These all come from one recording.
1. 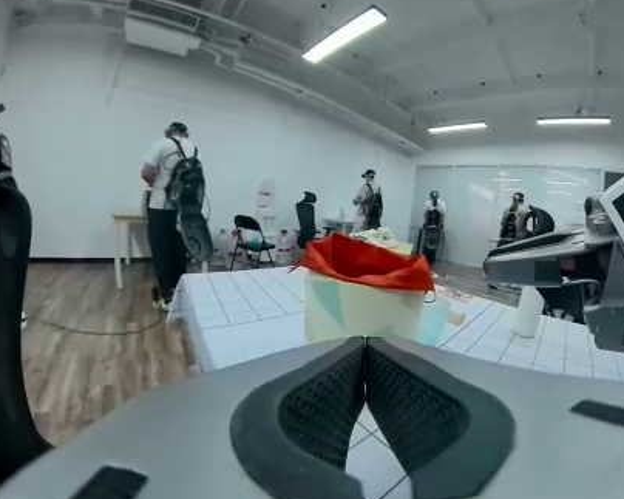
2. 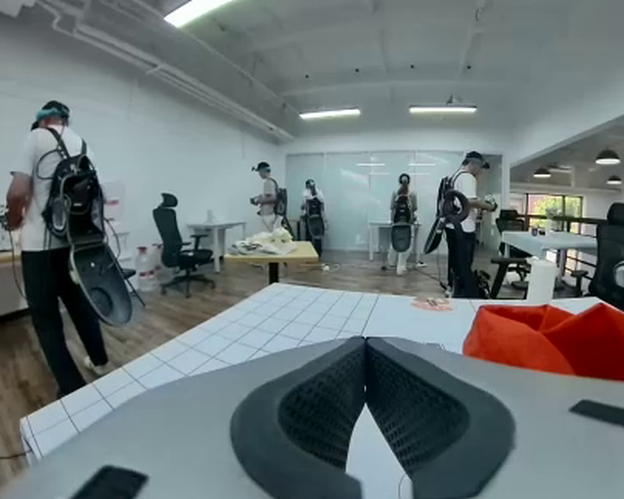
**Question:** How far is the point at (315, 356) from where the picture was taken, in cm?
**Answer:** Maybe 10 cm.

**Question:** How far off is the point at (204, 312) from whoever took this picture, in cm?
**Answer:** Estimated at 234 cm.

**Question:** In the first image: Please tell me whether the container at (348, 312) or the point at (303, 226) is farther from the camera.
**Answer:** I think the point at (303, 226).

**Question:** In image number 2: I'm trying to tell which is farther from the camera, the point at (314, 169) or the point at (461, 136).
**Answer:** That would be the point at (314, 169).

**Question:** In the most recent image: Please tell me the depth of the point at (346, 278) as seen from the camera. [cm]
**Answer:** Approximately 342 cm.

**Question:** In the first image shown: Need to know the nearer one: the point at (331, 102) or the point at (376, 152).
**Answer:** I'd say the point at (331, 102).

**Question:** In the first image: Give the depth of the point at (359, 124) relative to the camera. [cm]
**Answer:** Somewhere near 435 cm.

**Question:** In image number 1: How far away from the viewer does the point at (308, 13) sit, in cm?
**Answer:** The camera is 234 cm from the point at (308, 13).

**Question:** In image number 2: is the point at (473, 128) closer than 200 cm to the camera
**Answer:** No.

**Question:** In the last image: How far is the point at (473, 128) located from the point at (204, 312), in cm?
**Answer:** Looks like 595 cm.

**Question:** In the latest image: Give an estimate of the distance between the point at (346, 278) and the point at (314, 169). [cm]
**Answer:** Roughly 332 cm in a straight line.

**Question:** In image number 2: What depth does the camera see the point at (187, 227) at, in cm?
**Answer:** About 362 cm.

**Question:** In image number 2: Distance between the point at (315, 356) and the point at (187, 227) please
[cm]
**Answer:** roughly 406 cm

